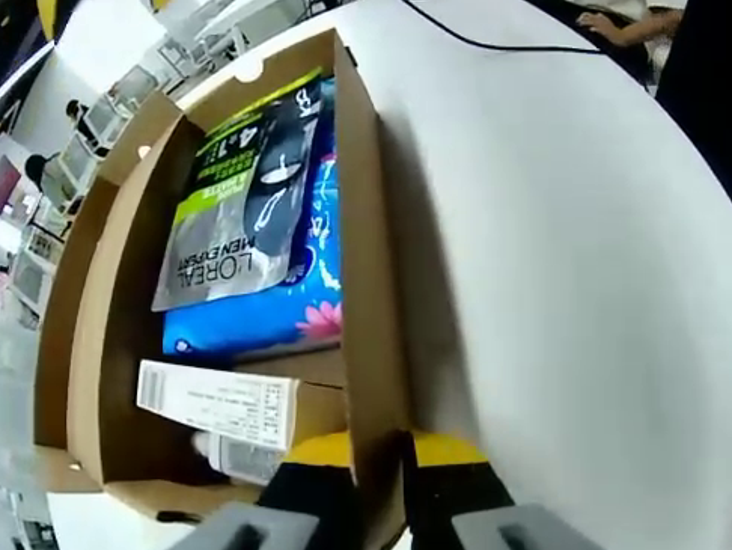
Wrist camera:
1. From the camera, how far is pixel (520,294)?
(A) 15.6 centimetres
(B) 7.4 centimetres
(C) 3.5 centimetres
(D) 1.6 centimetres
A
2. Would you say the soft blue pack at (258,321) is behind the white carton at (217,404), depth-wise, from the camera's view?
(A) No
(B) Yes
B
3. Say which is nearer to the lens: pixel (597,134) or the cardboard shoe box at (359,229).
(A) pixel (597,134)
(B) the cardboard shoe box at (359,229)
B
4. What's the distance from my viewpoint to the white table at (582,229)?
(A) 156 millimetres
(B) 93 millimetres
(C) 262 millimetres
A
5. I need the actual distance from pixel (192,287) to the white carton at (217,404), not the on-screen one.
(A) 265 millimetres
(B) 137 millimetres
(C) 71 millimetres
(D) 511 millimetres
C
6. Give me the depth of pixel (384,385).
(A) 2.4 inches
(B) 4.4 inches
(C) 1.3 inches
B
